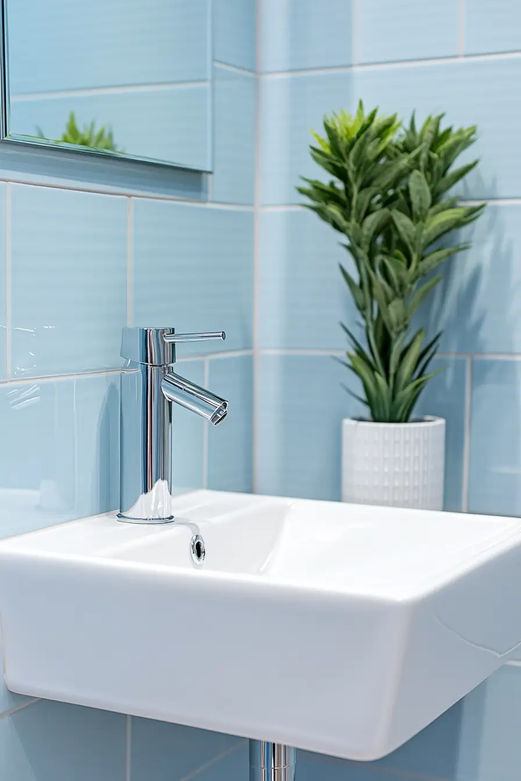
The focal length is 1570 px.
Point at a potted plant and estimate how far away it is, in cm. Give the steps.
Position in the image: (391, 286)
Edge pixels: (388, 118), (398, 505)
Span in pixels = √((398 - 388)² + (505 - 118)²) = 387 px
Physical span ≈ 36.6 cm
Distance from the camera = focal length · physical span / span in pixels = 1570 · 36.6 / 387 = 148.5 cm
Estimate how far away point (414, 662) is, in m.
1.13
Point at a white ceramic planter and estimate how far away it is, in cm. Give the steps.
Position in the image: (393, 463)
Edge pixels: (342, 459), (443, 466)
Span in pixels = √((443 - 342)² + (466 - 459)²) = 101 px
Physical span ≈ 9.6 cm
Distance from the camera = focal length · physical span / span in pixels = 1570 · 9.6 / 101 = 149.2 cm
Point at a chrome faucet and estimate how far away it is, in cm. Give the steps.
Position in the image: (154, 419)
Edge pixels: (143, 522), (165, 328)
Span in pixels = √((165 - 143)² + (522 - 328)²) = 195 px
Physical span ≈ 16.6 cm
Distance from the camera = focal length · physical span / span in pixels = 1570 · 16.6 / 195 = 133.7 cm
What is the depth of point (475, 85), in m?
1.52
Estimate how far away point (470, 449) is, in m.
1.54
